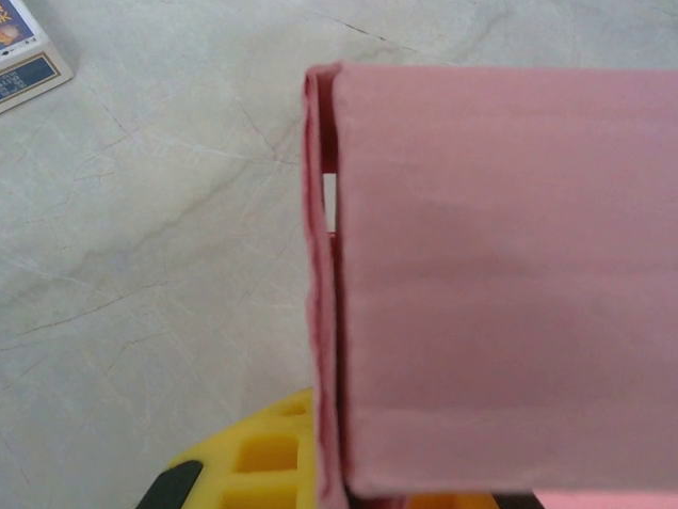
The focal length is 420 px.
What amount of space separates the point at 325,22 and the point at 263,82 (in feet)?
0.128

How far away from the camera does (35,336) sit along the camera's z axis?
0.124 m

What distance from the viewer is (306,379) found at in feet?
0.418

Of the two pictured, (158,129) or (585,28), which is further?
(585,28)

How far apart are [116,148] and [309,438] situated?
0.127 meters

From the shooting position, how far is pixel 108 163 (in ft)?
0.472

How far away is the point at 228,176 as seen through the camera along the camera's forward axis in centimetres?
14.6

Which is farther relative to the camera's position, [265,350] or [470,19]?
[470,19]

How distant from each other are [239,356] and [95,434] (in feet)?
0.150

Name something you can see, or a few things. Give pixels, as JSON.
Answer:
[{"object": "pink card", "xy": [498, 276]}]

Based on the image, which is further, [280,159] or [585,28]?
[585,28]

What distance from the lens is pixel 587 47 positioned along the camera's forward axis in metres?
0.179

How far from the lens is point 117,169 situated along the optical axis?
144mm

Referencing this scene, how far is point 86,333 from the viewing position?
12.6cm

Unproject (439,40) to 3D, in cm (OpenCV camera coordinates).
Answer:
(4.2, -8.9, 17.3)

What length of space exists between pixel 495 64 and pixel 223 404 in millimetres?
165

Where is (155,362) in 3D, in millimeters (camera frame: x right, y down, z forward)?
(-56, 33, 125)

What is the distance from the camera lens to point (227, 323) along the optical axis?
0.131 meters
